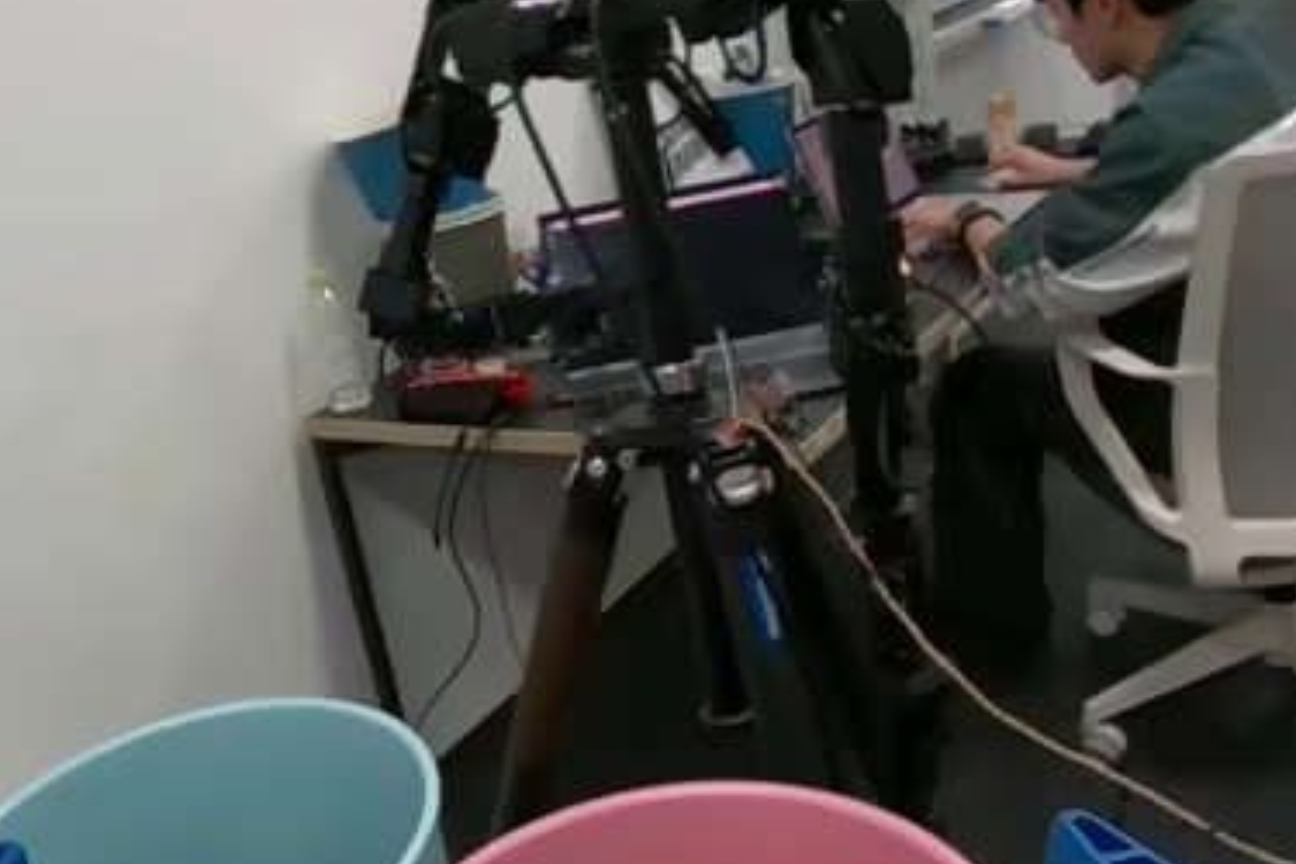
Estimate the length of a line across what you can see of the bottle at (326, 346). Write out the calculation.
Physical span ≈ 18.8 cm
Endpoints: (308, 290), (348, 412)
Span in the image = sqrt((348 - 308)^2 + (412 - 290)^2) = 128 px
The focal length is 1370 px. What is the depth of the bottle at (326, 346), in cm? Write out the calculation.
Depth = focal length * physical span / span in the image = 1370 * 18.8 / 128 = 201.2 cm
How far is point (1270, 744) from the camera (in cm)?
199.3
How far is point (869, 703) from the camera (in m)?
0.900
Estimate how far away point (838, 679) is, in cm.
90.9
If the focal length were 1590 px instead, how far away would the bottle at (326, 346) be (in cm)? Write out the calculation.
Depth = focal length * physical span / span in the image = 1590 * 18.8 / 128 = 233.5 cm
